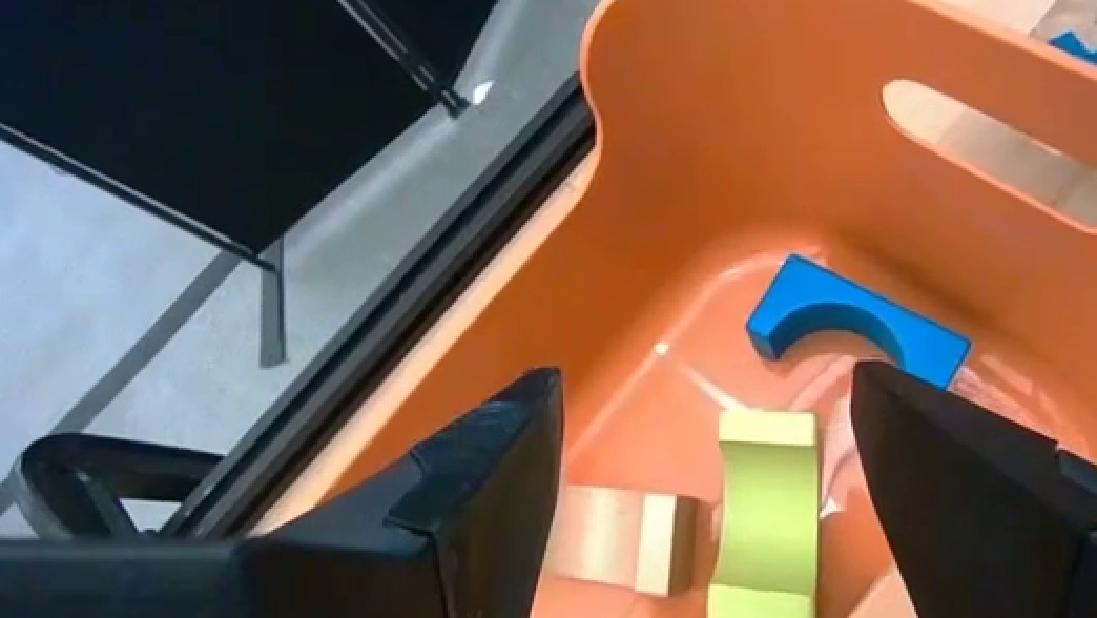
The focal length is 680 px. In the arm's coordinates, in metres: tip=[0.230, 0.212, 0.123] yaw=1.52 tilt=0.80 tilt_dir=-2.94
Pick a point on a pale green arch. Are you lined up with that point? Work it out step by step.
Pale green arch: pixel (770, 524)
Spot straight below the gripper: (767, 491)
Gap right in the image ≈ 0.000 m
Gap up in the image ≈ -0.010 m
Image right, in the arm's axes = (cos(yaw), sin(yaw)) = (cos(1.52), sin(1.52)) = (0.051, 0.999)
Image up, in the arm's axes = (-sin(yaw), cos(yaw)) = (-0.999, 0.051)
Move = gap right × image right + gap up × image up = 0.000 × (0.051, 0.999) + (-0.010) × (-0.999, 0.051) = (0.010, -0.001) m
New position = tip + move = (0.230, 0.212) + (0.010, -0.001) = (0.240, 0.211) m
Length of the move = √(0.010² + (-0.001)²) = 0.010 m
Lined up (within 0.02 m)? 0.010 < 0.02, so yes
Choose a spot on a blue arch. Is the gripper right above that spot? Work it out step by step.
Blue arch: pixel (856, 324)
Spot straight below the gripper: (767, 491)
Gap right in the image ≈ 0.033 m
Gap up in the image ≈ 0.050 m
Image right, in the arm's axes = (cos(yaw), sin(yaw)) = (cos(1.52), sin(1.52)) = (0.051, 0.999)
Image up, in the arm's axes = (-sin(yaw), cos(yaw)) = (-0.999, 0.051)
Move = gap right × image right + gap up × image up = 0.033 × (0.051, 0.999) + 0.050 × (-0.999, 0.051) = (-0.048, 0.036) m
New position = tip + move = (0.230, 0.212) + (-0.048, 0.036) = (0.182, 0.248) m
Length of the move = √((-0.048)² + 0.036²) = 0.060 m
Lined up (within 0.02 m)? 0.060 ≥ 0.02, so no
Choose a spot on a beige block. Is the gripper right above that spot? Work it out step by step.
Beige block: pixel (623, 534)
Spot straight below the gripper: (767, 491)
Gap right in the image ≈ -0.044 m
Gap up in the image ≈ -0.011 m
Image right, in the arm's axes = (cos(yaw), sin(yaw)) = (cos(1.52), sin(1.52)) = (0.051, 0.999)
Image up, in the arm's axes = (-sin(yaw), cos(yaw)) = (-0.999, 0.051)
Move = gap right × image right + gap up × image up = -0.044 × (0.051, 0.999) + (-0.011) × (-0.999, 0.051) = (0.009, -0.045) m
New position = tip + move = (0.230, 0.212) + (0.009, -0.045) = (0.239, 0.167) m
Length of the move = √(0.009² + (-0.045)²) = 0.046 m
Lined up (within 0.02 m)? 0.046 ≥ 0.02, so no
